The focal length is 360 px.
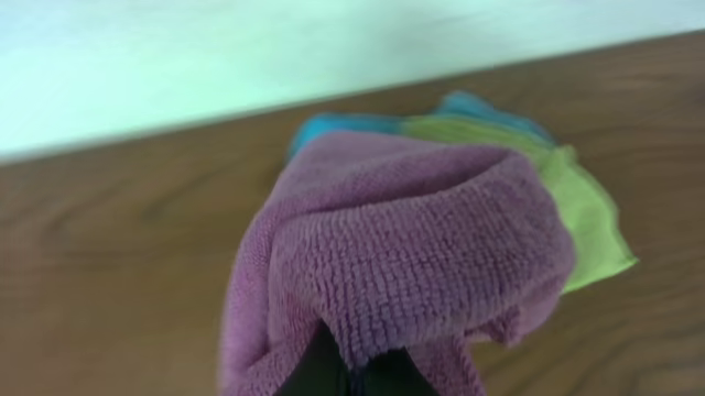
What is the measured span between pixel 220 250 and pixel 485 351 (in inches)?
10.32

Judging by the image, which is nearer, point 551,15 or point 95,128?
point 551,15

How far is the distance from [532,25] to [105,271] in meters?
0.535

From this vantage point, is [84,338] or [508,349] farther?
[84,338]

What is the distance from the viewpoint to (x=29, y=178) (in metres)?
0.409

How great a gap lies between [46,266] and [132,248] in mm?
92

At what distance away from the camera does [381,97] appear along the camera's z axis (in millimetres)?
414

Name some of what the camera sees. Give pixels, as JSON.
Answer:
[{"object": "cloth", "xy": [408, 253]}]

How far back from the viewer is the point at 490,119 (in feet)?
1.200

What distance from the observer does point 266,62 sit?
394 millimetres

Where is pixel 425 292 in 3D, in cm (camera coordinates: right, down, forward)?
(1.5, 1.9, 7.2)

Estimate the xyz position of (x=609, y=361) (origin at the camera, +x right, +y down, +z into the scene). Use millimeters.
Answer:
(215, 136, 292)

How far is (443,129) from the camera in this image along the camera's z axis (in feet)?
1.163

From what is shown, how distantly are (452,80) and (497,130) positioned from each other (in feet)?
0.313

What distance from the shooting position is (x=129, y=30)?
337 mm

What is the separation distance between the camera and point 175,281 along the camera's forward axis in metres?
0.349

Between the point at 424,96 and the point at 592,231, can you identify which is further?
the point at 424,96

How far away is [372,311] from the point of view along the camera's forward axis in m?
0.069
